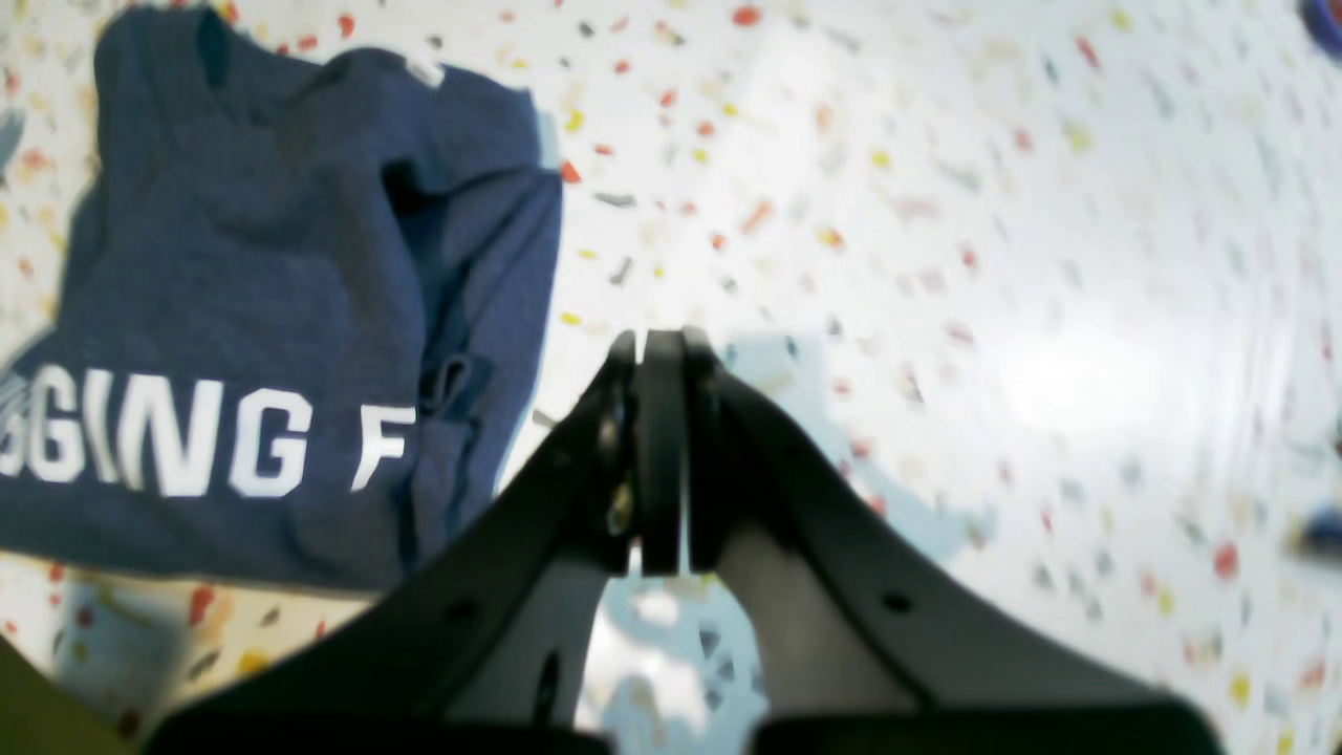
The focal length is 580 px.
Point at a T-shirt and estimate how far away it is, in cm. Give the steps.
Pixel: (267, 394)
Opposite edges: (220, 576), (344, 54)
Size in pixels = sqrt((344 - 220)^2 + (576 - 54)^2) = 537 px
Actual size: about 23.6 cm
Distance from the camera = focal length * actual size / size in pixels = 580 * 23.6 / 537 = 25.5 cm
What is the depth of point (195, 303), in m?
0.241
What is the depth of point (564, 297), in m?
0.248
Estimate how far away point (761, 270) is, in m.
0.249
